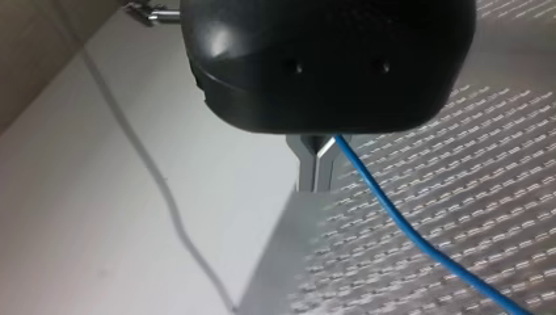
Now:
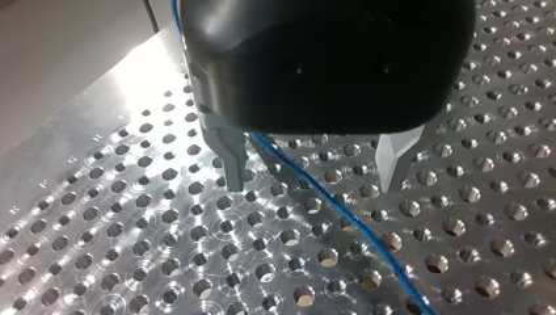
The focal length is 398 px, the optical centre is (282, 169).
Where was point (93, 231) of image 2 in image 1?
out of view
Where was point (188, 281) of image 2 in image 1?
out of view
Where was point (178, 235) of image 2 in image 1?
out of view
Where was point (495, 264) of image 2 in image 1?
out of view
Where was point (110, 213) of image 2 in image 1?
out of view
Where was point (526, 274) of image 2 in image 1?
out of view
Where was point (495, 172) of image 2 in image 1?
out of view
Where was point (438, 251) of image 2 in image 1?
out of view
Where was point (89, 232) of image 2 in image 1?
out of view
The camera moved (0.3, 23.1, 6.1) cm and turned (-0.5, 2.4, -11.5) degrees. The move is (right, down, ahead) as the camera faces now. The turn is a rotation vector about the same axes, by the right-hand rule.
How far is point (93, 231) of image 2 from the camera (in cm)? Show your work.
Match in image 1: out of view, so can't triangulate
Depth ≈ 20.5 cm
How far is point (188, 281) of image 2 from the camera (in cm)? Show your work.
Match in image 1: out of view, so can't triangulate
Depth ≈ 17.9 cm
